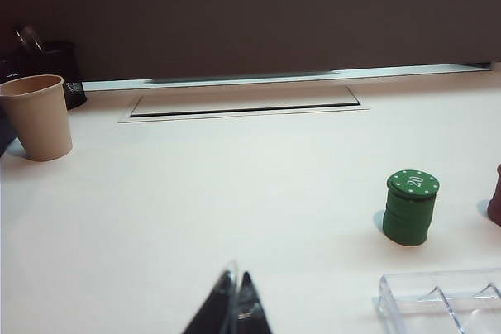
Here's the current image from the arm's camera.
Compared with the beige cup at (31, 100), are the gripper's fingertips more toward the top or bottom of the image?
The gripper's fingertips are nearer the bottom of the image than the beige cup at (31, 100).
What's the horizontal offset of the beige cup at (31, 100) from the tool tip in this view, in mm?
To line the gripper up with the beige cup at (31, 100), it needs to move 268mm left.
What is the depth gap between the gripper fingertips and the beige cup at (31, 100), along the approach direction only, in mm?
Along the tool axis, the beige cup at (31, 100) sits beyond the tool tip by 331mm.
